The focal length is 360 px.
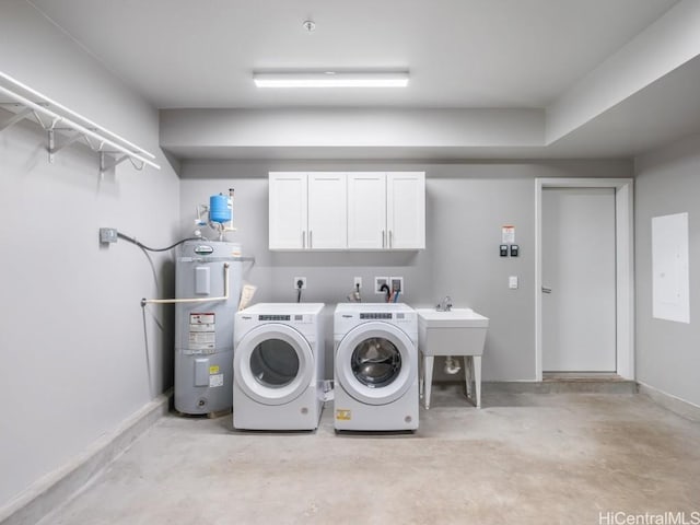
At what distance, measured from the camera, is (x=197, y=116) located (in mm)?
3113

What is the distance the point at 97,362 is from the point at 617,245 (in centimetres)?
458

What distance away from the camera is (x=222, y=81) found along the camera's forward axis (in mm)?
2662

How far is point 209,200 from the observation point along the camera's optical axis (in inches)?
134

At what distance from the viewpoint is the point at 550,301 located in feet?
11.9

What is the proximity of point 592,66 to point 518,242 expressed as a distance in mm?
1582

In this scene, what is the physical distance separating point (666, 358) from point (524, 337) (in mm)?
1118

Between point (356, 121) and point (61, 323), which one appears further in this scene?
point (356, 121)

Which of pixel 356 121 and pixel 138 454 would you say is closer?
pixel 138 454

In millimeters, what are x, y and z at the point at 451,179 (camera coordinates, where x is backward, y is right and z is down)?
(-3541, 1003, -818)

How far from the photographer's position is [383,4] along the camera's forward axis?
188 cm

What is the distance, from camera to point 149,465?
2.28 metres

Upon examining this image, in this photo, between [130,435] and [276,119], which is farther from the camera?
[276,119]

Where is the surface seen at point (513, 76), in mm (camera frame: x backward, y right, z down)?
(-2578, 1180, -1345)

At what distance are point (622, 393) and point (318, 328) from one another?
2.99 m

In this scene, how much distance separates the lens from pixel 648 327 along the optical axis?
10.9 feet

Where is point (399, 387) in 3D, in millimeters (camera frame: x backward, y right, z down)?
(-2611, 364, 915)

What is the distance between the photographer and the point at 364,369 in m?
2.83

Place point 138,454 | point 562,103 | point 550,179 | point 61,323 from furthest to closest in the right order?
point 550,179
point 562,103
point 138,454
point 61,323

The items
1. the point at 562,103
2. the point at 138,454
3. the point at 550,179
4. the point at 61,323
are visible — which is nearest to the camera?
the point at 61,323

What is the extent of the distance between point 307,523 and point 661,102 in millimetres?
3242

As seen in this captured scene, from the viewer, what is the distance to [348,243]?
10.5ft

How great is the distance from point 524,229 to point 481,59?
1.77 metres
